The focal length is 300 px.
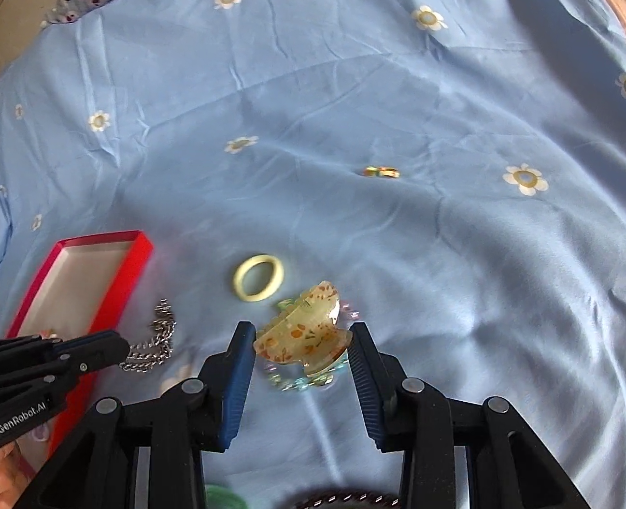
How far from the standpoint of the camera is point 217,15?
35.6 centimetres

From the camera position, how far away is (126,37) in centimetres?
35.9

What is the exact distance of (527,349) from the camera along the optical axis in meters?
0.13

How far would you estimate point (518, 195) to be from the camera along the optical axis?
202 mm

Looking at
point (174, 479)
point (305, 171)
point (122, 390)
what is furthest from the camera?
point (305, 171)

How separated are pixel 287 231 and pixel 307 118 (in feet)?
0.62

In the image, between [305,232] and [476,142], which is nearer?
[305,232]

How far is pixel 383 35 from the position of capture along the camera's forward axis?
0.33 meters

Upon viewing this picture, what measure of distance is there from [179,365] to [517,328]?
22.5 centimetres

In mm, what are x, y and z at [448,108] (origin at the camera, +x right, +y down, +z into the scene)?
(165, -175, 301)

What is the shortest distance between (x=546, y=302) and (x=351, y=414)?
0.13 metres

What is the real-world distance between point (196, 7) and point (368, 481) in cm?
62.4

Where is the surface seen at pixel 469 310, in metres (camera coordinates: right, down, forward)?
(0.095, 0.034, 0.161)

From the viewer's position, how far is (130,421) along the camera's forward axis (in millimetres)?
60

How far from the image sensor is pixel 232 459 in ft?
0.44

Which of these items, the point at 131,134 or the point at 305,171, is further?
the point at 131,134

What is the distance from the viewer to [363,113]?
32.7cm

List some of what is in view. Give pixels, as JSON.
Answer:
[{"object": "chain", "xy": [152, 345]}]
